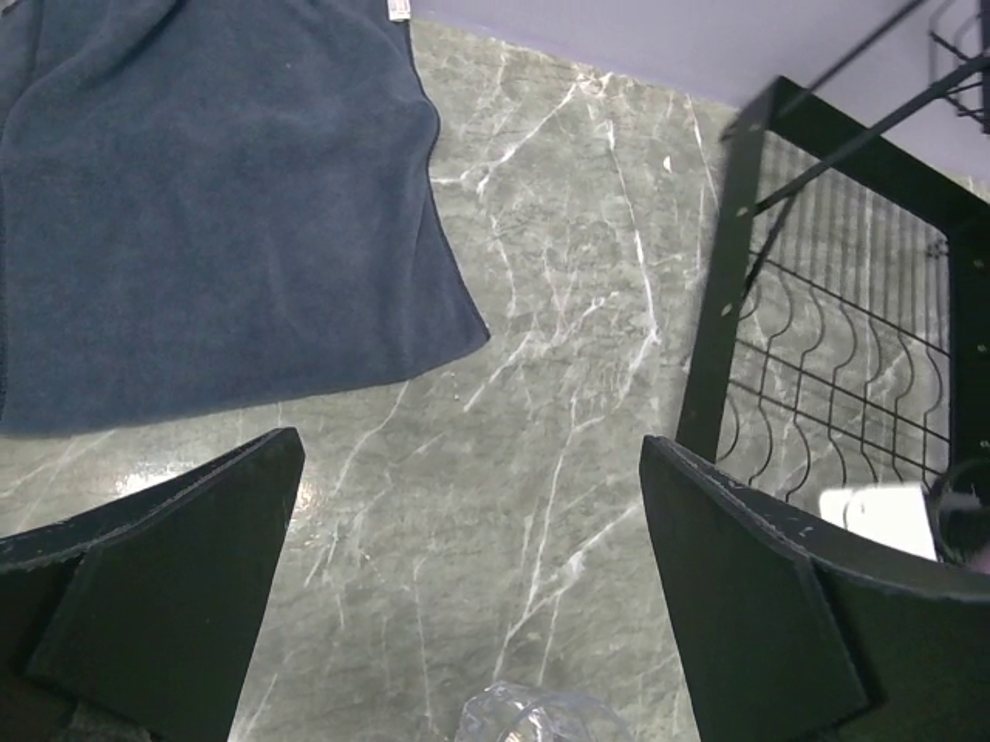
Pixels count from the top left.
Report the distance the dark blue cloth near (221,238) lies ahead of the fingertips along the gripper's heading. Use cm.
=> The dark blue cloth near (221,238) is 23.2 centimetres ahead.
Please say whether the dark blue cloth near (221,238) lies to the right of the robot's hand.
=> no
